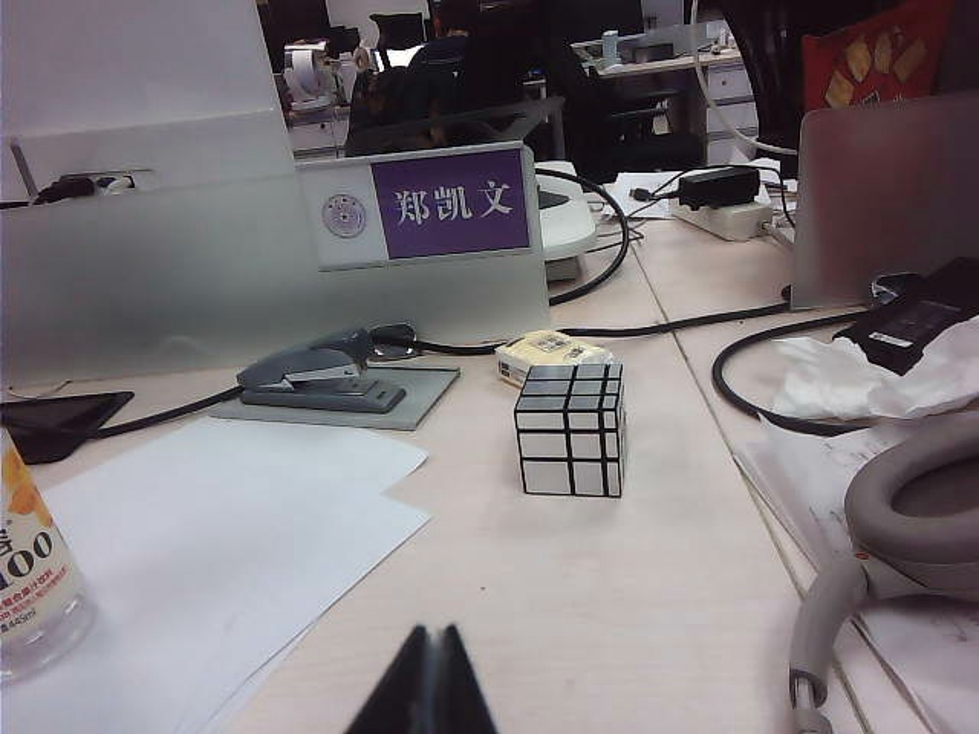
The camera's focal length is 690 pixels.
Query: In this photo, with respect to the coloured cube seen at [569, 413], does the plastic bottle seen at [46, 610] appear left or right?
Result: left
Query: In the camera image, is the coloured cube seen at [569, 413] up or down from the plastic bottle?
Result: up
